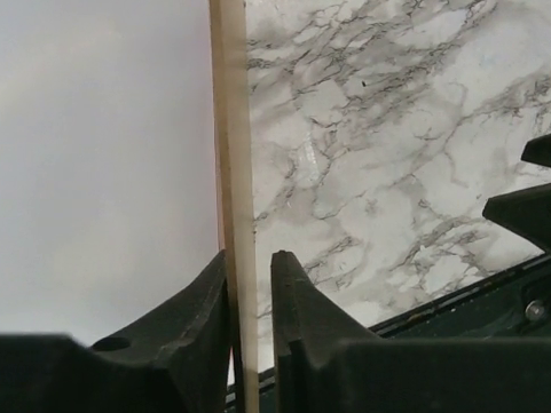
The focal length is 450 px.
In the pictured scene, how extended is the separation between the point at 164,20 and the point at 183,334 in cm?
32.4

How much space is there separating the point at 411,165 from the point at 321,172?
3.84 inches

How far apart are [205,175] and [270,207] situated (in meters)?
0.07

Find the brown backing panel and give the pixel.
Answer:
(229,97)

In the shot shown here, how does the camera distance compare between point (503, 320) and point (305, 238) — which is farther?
point (503, 320)

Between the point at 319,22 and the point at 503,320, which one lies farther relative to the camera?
the point at 503,320

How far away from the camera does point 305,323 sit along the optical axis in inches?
3.32

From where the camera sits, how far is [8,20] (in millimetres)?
320

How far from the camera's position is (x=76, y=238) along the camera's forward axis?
38.2 cm

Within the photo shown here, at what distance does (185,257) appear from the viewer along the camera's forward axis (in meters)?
0.42

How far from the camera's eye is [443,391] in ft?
0.10

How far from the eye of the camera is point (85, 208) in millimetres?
377

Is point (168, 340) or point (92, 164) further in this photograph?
point (92, 164)

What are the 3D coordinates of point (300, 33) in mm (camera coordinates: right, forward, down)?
(22, 381, -147)

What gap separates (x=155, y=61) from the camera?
1.168ft

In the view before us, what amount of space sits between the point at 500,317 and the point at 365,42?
0.38 m

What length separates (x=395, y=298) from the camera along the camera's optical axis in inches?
19.67

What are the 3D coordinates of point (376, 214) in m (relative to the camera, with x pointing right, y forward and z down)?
(0.103, 0.458, 0.008)
